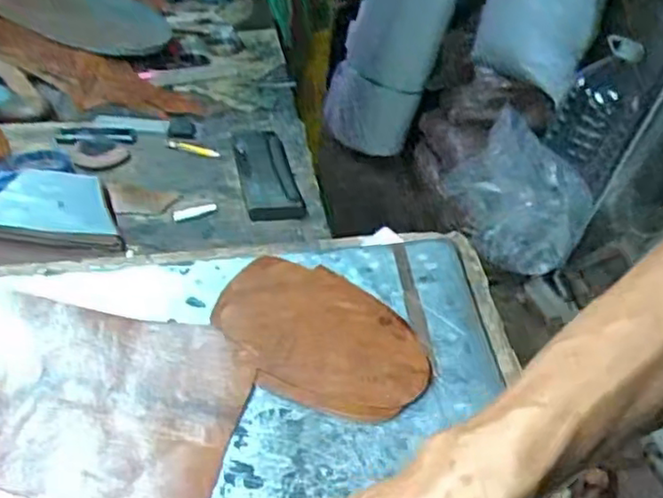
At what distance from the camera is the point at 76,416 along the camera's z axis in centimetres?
45.4

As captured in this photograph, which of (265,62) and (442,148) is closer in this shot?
(265,62)

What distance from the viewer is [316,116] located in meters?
2.13

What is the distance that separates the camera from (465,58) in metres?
2.33

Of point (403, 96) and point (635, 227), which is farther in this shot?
point (403, 96)

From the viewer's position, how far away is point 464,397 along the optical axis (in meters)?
0.47

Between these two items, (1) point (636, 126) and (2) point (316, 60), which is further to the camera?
(1) point (636, 126)

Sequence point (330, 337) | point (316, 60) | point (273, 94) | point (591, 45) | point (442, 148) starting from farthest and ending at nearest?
1. point (442, 148)
2. point (591, 45)
3. point (316, 60)
4. point (273, 94)
5. point (330, 337)

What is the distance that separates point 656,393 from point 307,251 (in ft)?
1.04

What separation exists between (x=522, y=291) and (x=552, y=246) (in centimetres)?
13.8

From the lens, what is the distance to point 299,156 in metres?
0.76

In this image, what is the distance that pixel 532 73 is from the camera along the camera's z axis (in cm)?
198.4

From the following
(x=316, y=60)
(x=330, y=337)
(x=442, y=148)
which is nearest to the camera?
(x=330, y=337)

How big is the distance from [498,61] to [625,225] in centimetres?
58.6

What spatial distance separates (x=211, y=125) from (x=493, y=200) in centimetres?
111.8

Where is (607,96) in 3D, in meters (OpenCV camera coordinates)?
(0.673, -0.372, 1.674)

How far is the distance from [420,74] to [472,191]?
666 millimetres

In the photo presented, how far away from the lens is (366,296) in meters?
0.53

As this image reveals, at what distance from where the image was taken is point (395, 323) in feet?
1.68

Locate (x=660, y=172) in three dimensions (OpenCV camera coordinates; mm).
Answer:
(812, -187, 1694)

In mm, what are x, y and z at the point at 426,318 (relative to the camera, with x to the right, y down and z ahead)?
(72, 53, 522)

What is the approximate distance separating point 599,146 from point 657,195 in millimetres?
207

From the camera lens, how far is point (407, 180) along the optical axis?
217.7cm
